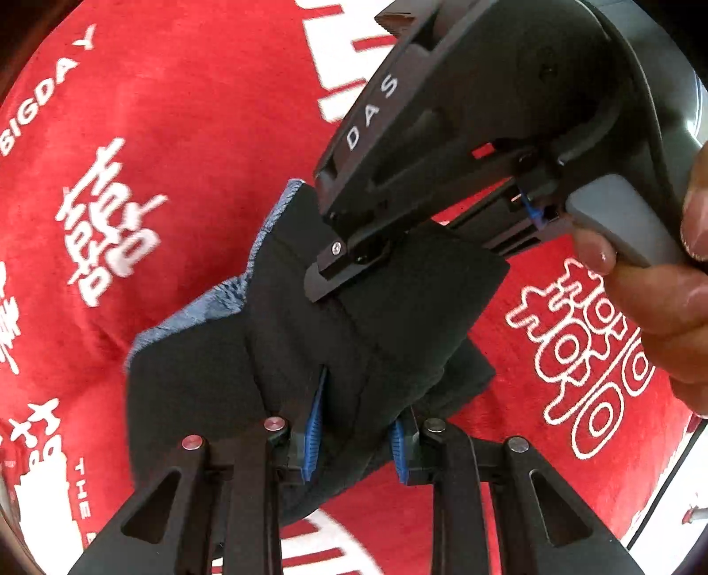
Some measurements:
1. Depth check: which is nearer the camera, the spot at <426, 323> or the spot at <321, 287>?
Looks like the spot at <426, 323>.
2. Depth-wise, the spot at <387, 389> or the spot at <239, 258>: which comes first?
The spot at <387, 389> is nearer.
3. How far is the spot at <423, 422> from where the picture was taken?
It's about 3.3 in away.
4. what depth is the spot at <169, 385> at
Around 6.7 in.
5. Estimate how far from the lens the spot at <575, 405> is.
Its depth is about 6.5 in.
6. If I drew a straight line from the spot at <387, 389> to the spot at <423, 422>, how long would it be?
roughly 0.8 in
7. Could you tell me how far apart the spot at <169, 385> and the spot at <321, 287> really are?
Roughly 6.1 in in a straight line.
